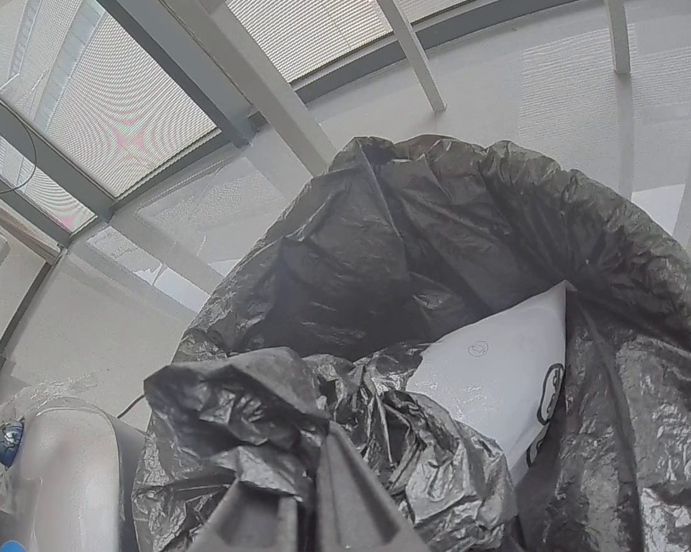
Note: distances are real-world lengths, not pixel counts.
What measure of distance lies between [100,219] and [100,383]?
1.69 m

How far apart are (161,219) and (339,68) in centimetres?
83.9

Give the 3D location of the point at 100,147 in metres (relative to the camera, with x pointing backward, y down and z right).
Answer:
(-1.317, -0.657, -1.254)

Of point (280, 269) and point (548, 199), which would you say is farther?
point (280, 269)

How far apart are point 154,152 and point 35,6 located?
844mm

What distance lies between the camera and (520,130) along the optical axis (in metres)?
0.44

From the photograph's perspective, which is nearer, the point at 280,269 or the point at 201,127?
the point at 280,269

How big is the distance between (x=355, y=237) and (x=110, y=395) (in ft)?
2.68

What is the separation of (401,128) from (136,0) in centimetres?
89.8

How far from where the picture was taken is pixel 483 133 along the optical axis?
0.48m

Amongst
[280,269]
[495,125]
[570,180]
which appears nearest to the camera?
[570,180]

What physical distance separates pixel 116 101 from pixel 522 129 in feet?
4.84

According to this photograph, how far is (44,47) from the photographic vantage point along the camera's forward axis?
0.81 metres

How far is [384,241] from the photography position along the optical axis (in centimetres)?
15.1

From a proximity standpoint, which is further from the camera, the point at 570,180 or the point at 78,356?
the point at 78,356

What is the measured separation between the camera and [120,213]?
1.61 m

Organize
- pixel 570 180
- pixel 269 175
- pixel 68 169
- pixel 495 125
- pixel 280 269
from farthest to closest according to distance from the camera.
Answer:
pixel 68 169, pixel 269 175, pixel 495 125, pixel 280 269, pixel 570 180

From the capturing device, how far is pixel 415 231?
0.15 meters

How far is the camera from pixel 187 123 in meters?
1.12

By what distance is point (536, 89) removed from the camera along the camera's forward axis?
466 millimetres

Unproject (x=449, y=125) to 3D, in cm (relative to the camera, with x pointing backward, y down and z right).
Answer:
(-53.9, -26.3, 19.0)

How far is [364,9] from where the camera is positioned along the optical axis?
72.2 cm

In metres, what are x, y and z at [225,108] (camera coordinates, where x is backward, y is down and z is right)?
(-0.943, -0.554, -0.387)
